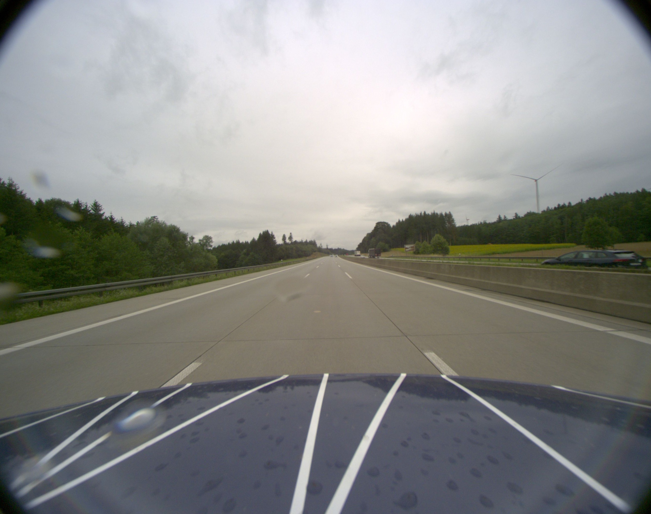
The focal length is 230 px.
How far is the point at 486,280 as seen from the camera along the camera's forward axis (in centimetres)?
942

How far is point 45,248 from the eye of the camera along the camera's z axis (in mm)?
22335

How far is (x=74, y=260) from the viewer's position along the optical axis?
76.3 feet

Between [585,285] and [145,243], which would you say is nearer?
[585,285]

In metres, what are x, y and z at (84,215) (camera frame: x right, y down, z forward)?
(-55.84, -10.15, 52.64)

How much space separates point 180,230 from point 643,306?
2079 inches

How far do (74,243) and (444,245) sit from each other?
266 feet

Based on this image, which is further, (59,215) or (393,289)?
(59,215)

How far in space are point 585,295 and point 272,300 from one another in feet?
31.0

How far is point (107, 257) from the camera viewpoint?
28140 millimetres

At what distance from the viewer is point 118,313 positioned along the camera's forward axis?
773cm

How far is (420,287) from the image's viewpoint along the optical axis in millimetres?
11230

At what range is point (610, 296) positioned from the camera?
528 cm

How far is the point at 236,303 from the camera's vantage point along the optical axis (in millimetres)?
8735

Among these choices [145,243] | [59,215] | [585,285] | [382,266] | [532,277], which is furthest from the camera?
[59,215]

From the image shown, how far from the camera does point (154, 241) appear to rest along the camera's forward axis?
42.8 m

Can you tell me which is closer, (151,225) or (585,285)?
(585,285)

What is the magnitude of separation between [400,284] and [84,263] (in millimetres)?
31962

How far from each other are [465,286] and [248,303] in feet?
32.3

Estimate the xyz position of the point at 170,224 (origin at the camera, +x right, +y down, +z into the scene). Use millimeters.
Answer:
(-30311, -6772, 44441)

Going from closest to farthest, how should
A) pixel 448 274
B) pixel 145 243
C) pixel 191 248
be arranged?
pixel 448 274
pixel 145 243
pixel 191 248

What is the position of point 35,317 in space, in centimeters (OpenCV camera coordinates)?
(-921, 182, 724)

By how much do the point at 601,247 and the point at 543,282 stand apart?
212 feet
